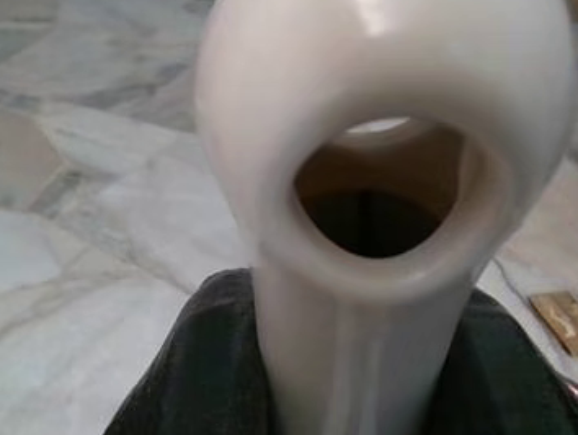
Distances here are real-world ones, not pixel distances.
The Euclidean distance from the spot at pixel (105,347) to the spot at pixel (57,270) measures 0.20 m.
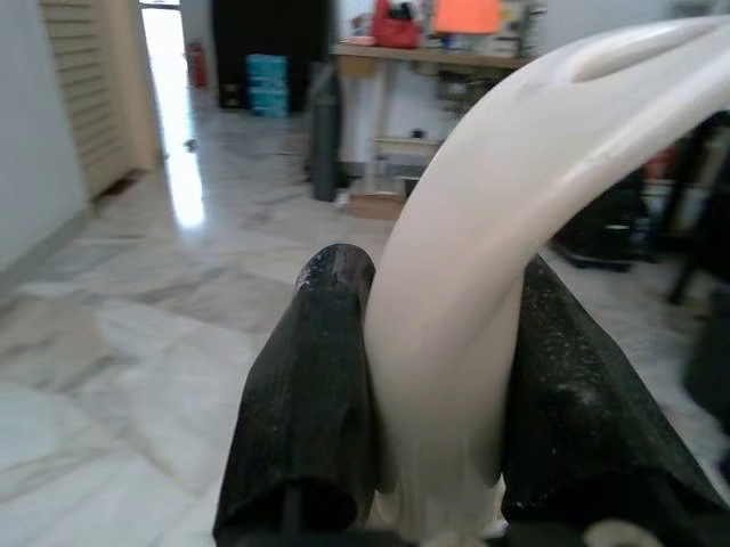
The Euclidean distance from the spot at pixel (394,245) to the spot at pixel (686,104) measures 0.04 m.
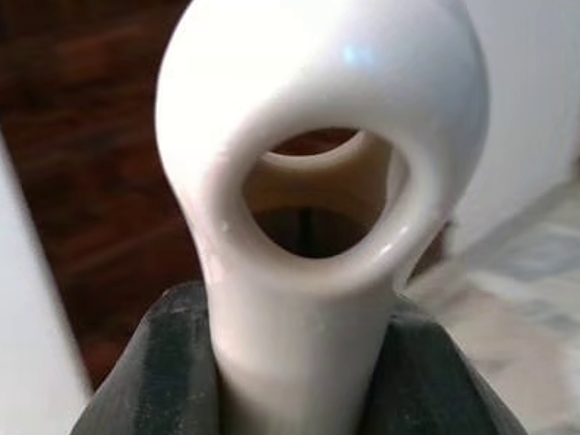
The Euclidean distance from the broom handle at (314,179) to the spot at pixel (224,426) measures 0.03 m.
